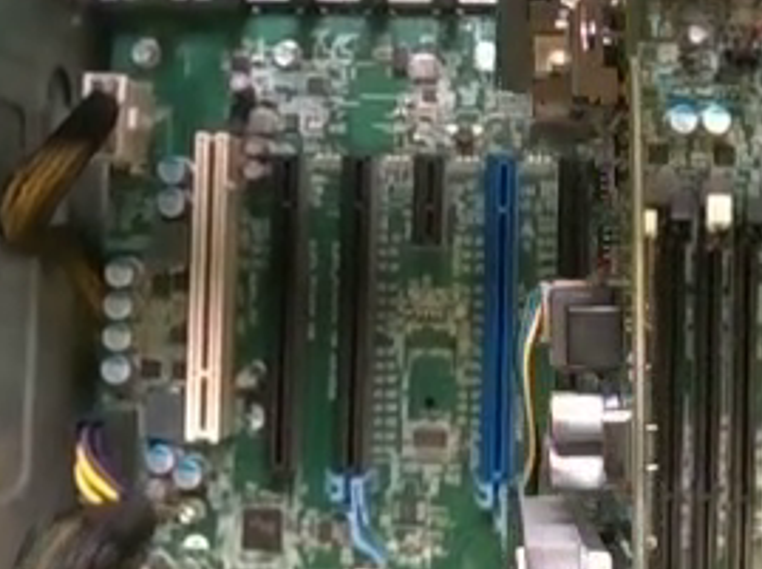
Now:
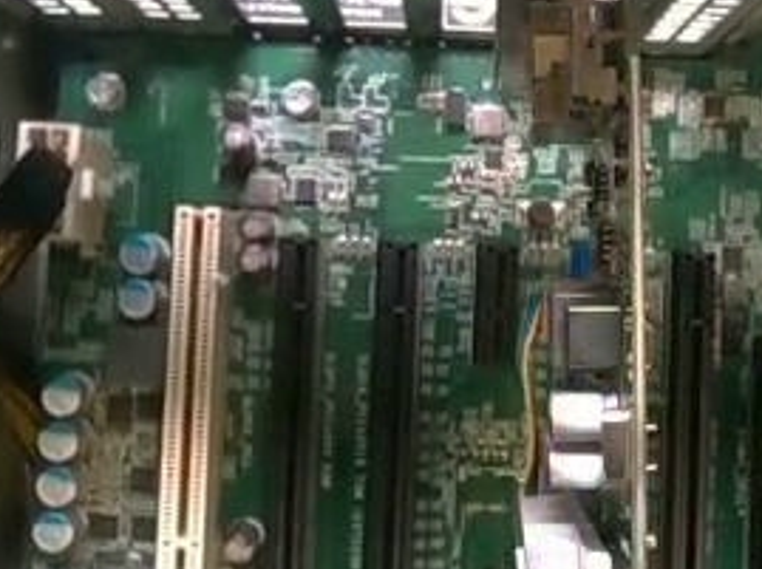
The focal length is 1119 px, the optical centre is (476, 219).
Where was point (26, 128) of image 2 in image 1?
[89, 78]
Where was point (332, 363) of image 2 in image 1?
[314, 248]
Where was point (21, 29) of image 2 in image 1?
[84, 11]
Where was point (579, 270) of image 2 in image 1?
[492, 177]
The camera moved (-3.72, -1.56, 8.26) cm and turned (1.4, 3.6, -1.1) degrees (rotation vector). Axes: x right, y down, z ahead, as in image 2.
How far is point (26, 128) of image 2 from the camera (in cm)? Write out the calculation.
Same point in image 1: (89, 78)
Lens distortion: small
With the camera's turn undone = (89, 78) rotated by (-1.4, -3.6, 1.1) degrees = (12, 94)
Shift in y = 94 - 128 = -34 px
Pixels from centre = 94 - 219 = -125 px
Depth = (focal length * move down - pixels from centre * move ahead) / shift = (1119 * (-1.56) - (-125) * 8.26) / (-34) = (-1745.64 - (-1032.5)) / (-34) = -713.14 / (-34) = 21.0 cm
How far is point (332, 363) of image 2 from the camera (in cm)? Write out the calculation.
Same point in image 1: (314, 248)
Lens distortion: small
With the camera's turn undone = (314, 248) rotated by (-1.4, -3.6, 1.1) degrees = (240, 272)
Shift in x = 240 - 332 = -92 px
Pixels from centre = 240 - 476 = -236 px
Depth = (focal length * move right - pixels from centre * move ahead) / shift = (1119 * (-3.72) - (-236) * 8.26) / (-92) = (-4162.68 - (-1949.36)) / (-92) = -2213.32 / (-92) = 24.1 cm
